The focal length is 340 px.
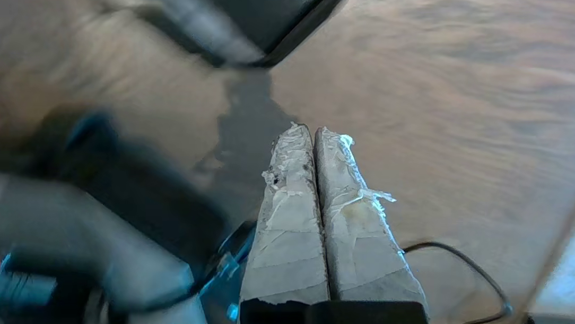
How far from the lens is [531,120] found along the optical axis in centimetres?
52.1

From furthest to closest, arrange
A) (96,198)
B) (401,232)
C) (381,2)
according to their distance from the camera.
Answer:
(401,232)
(381,2)
(96,198)

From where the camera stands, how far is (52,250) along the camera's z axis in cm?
36.1

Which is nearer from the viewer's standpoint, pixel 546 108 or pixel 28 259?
pixel 28 259

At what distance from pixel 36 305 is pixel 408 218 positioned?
22.32 inches

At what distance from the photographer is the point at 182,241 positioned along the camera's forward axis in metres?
0.39

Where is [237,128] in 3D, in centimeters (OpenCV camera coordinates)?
(-8.1, -5.5, 55.6)

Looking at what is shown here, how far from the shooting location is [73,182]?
332 mm

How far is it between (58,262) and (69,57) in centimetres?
32.6

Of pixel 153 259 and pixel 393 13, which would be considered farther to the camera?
pixel 393 13

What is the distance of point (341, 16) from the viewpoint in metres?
0.48

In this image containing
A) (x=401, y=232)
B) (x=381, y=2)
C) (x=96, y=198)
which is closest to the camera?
(x=96, y=198)

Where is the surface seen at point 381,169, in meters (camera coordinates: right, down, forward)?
(0.157, 0.012, 0.571)

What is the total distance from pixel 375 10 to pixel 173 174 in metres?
0.42

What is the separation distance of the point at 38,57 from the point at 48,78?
0.04m

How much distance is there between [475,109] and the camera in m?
0.52

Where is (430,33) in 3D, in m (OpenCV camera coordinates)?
(0.201, -0.180, 0.478)

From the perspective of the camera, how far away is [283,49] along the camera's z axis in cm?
35.3

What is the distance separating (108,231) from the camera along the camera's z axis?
344mm

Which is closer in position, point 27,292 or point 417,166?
point 27,292

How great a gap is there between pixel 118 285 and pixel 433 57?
50.6 centimetres

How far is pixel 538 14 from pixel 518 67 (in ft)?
0.23

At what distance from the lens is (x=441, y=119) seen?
20.81 inches
